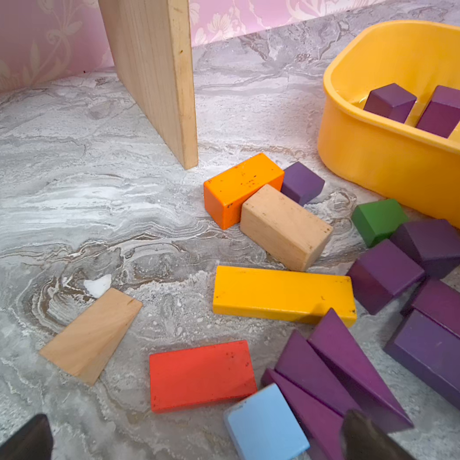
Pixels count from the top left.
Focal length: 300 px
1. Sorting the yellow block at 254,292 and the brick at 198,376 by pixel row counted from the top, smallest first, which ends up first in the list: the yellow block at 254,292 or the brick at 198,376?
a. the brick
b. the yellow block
b
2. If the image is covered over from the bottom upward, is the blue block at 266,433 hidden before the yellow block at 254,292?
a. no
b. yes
b
